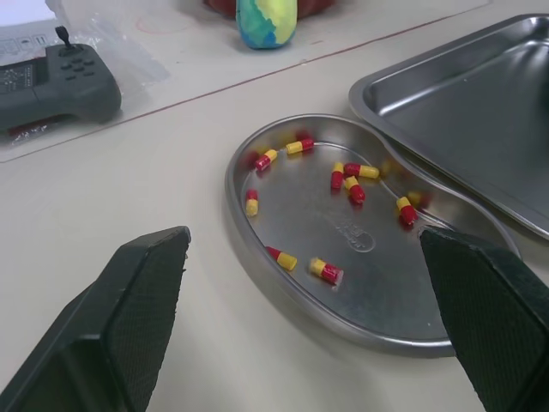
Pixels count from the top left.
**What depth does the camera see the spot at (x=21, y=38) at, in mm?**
Approx. 306 mm

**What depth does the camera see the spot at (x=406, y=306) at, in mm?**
Approx. 163 mm

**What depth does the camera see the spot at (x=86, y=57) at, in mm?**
Approx. 278 mm

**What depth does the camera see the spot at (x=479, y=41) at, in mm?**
Approx. 326 mm

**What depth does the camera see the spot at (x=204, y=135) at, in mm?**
Approx. 264 mm

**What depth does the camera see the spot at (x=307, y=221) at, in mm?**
Approx. 206 mm

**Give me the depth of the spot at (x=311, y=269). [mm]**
Approx. 178 mm

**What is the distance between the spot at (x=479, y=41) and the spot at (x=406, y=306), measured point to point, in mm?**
Approx. 300 mm

